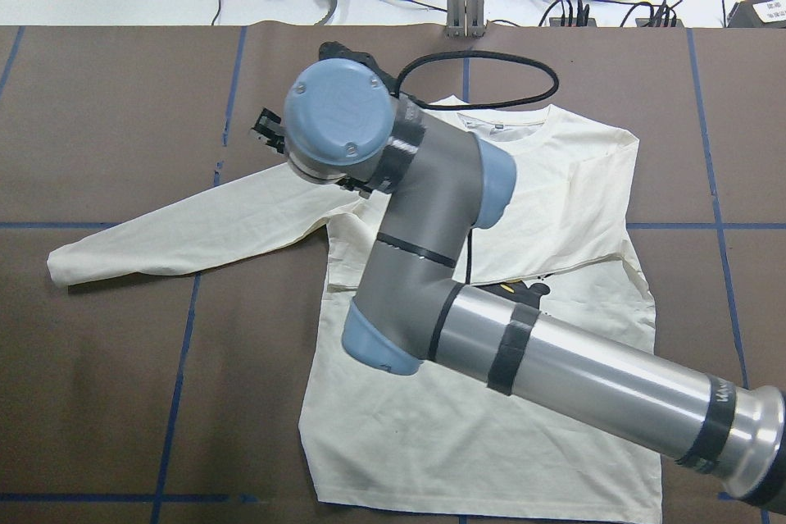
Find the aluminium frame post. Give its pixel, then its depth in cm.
(465, 18), 99.0 cm
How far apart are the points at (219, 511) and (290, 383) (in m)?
0.184
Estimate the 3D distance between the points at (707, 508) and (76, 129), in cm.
113.5
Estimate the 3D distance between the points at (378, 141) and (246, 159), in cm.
59.9
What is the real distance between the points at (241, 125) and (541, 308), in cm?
58.7
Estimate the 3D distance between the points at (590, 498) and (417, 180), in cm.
50.2
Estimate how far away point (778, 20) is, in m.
1.088
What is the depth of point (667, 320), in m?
0.851
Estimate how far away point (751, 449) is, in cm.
42.7
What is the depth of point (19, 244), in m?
0.876
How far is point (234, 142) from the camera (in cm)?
94.4
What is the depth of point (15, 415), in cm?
78.5
